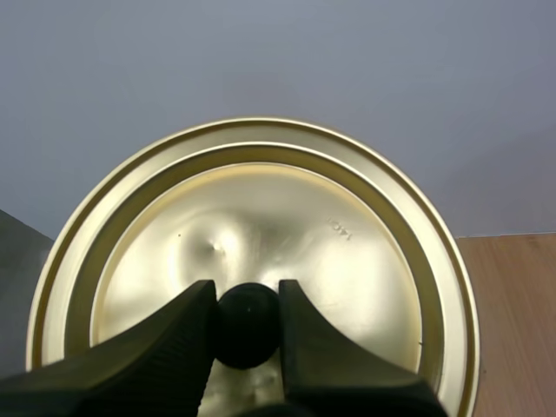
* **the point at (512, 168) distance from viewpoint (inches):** 13.1
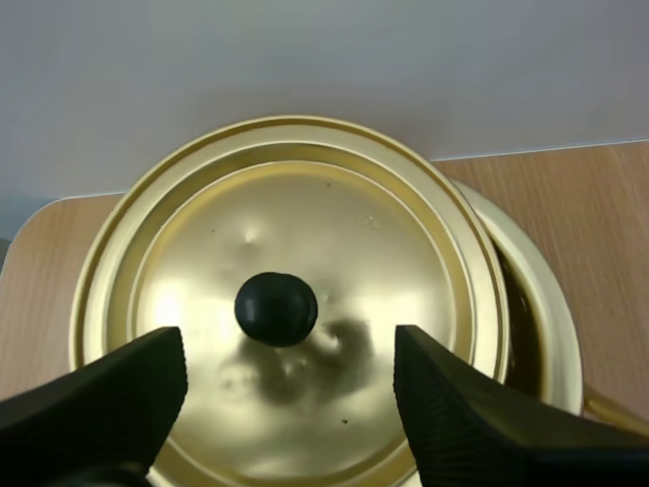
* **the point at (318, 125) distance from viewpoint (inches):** 6.6
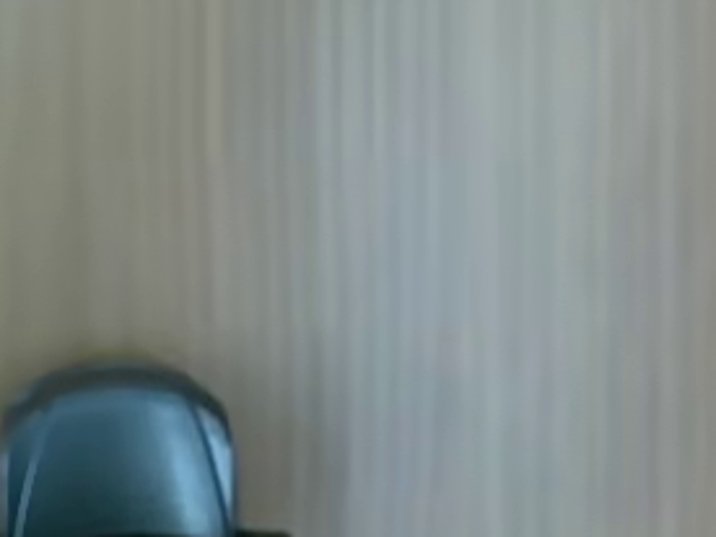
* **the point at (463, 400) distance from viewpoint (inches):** 4.9
